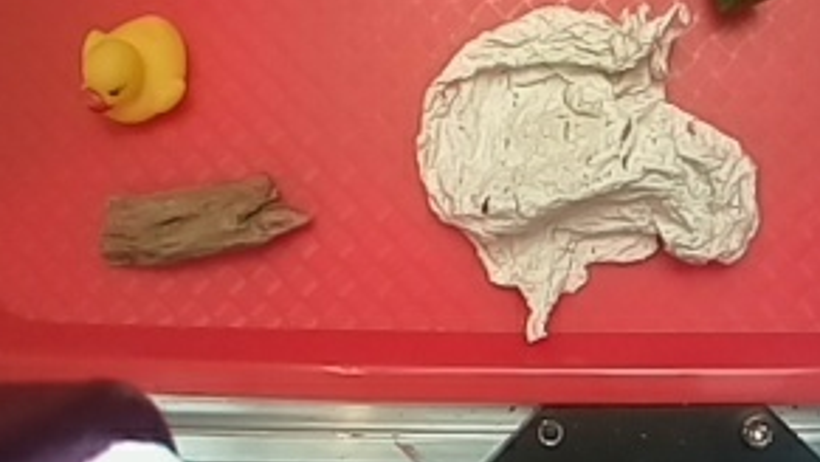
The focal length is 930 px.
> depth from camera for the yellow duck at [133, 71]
29.3 cm.
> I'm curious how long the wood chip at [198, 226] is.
6.2 cm.
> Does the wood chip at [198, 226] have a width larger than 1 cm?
Yes.
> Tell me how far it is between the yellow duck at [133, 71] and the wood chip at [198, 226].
5.3 cm.
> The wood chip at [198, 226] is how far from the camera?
29.2 cm.
